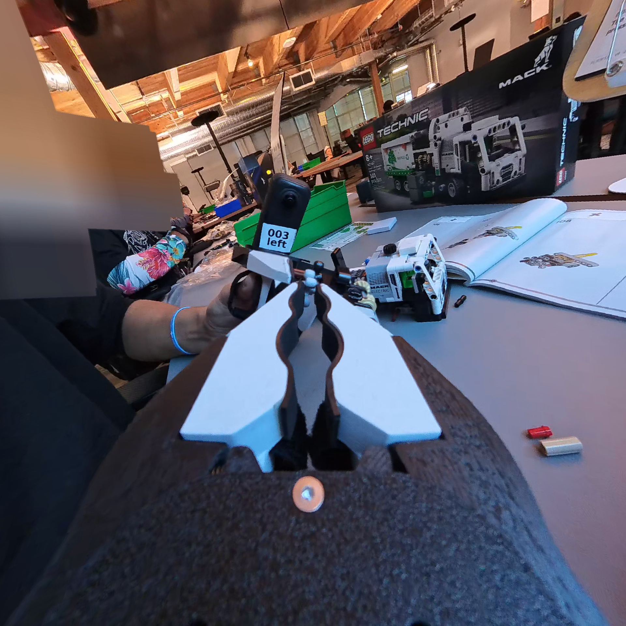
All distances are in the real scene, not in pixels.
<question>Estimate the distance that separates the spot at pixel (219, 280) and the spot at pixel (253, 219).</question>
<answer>21.9 cm.</answer>
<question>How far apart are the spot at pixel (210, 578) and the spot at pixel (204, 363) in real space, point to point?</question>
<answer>5.4 cm.</answer>
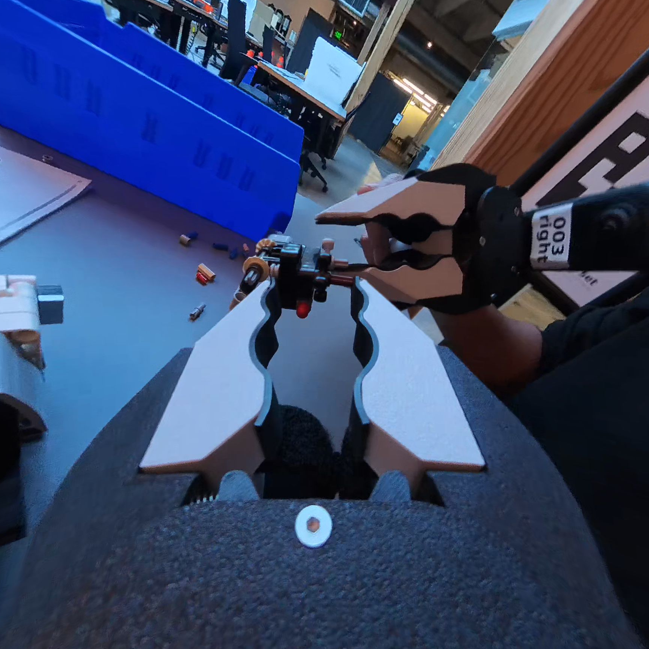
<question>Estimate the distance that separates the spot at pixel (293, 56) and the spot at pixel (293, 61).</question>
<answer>5.7 cm.</answer>
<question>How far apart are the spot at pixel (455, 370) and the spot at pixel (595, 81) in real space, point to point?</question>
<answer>79.5 cm.</answer>
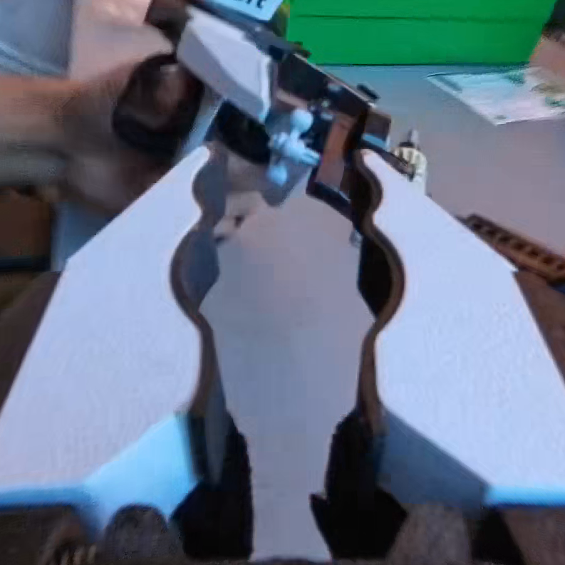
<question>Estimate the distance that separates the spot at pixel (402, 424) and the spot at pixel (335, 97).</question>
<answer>12.5 cm.</answer>
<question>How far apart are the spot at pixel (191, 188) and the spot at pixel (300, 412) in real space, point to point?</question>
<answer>15.2 cm.</answer>
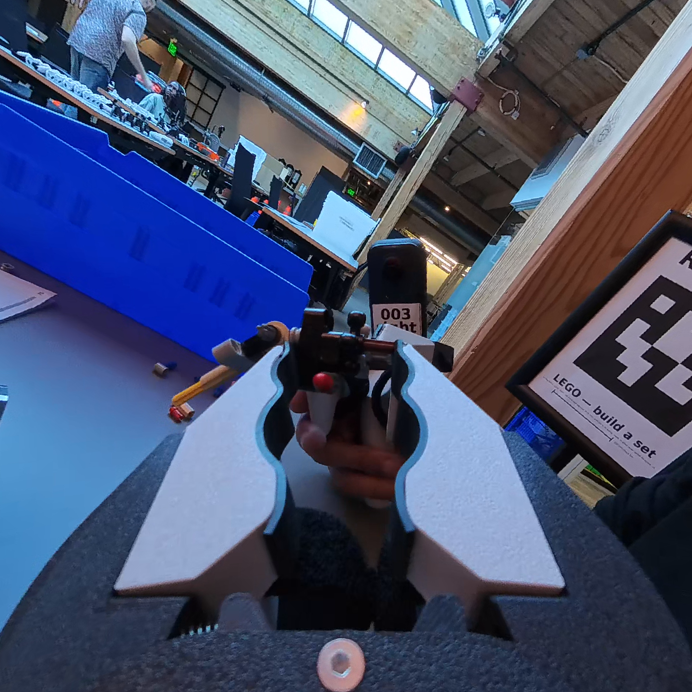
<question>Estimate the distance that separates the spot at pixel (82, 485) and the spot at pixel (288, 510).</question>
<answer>15.5 cm.</answer>
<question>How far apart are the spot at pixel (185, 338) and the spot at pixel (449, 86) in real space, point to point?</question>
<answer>569.8 cm.</answer>
